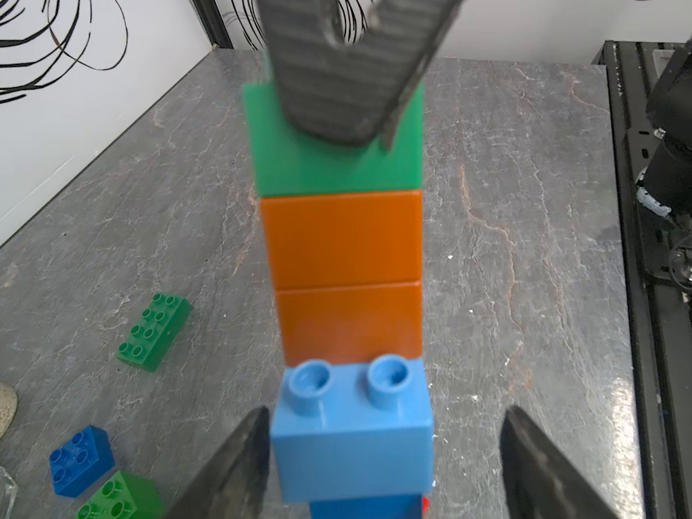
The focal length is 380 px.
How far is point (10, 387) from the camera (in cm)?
34.7
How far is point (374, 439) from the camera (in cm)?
7.3
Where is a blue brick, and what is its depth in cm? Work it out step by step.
Position in the image: (350, 431)
Opposite edges: (270, 433), (433, 423)
Span in pixels = √((433 - 270)² + (433 - 423)²) = 163 px
Real span ≈ 3.2 cm
Distance = focal length · real span / span in pixels = 380 · 3.2 / 163 = 7.5 cm
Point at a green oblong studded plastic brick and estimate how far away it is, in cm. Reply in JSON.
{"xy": [151, 335], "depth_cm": 34.4}
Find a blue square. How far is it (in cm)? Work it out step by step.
Position in the image: (381, 511)
Opposite edges: (311, 518), (422, 509)
Span in pixels = √((422 - 311)² + (518 - 509)²) = 111 px
Real span ≈ 2.6 cm
Distance = focal length · real span / span in pixels = 380 · 2.6 / 111 = 8.9 cm
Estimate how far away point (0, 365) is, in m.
0.372
